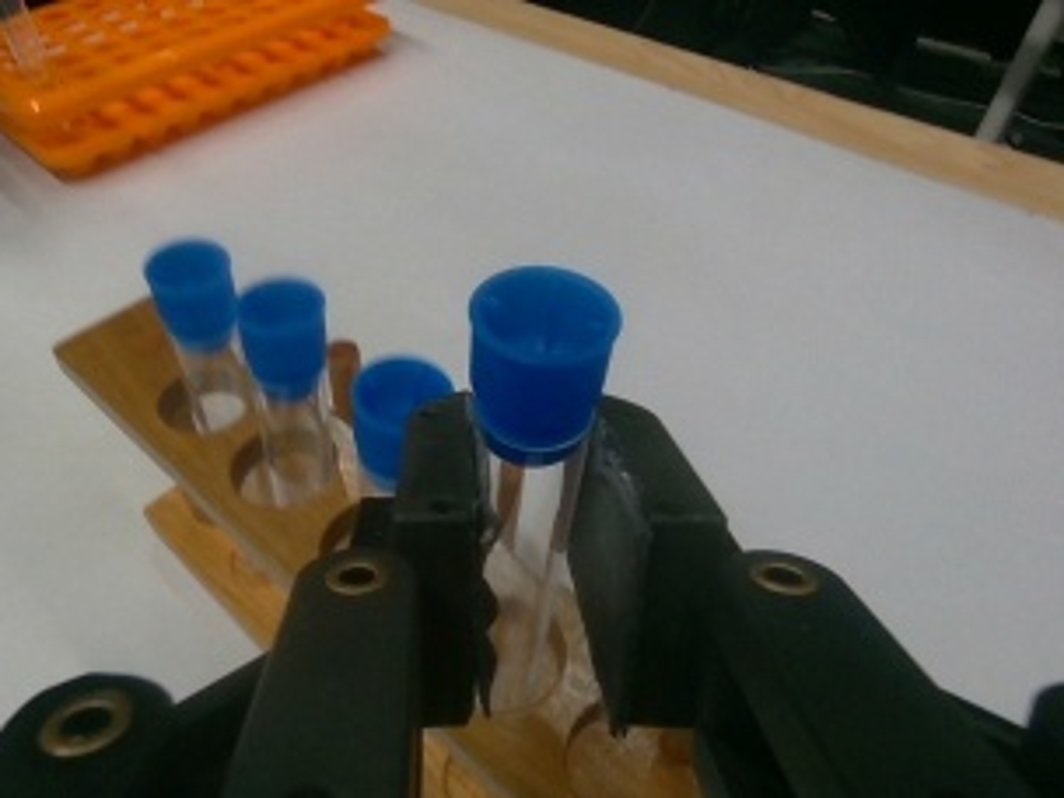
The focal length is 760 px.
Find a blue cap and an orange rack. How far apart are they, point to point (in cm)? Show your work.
Blue cap: at (547, 316), depth ~ 7.4 cm
Orange rack: at (159, 64), depth ~ 40.3 cm
Difference across the image ~ 24.3 cm
Depth difference = 40.3 - 7.4 = 32.9 cm
Straight-line distance = sqrt(difference across the image**2 + depth difference**2) = sqrt(24.3**2 + 32.9**2) = 40.9 cm
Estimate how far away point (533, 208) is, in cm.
37.8
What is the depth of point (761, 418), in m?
0.280
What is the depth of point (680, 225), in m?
0.362
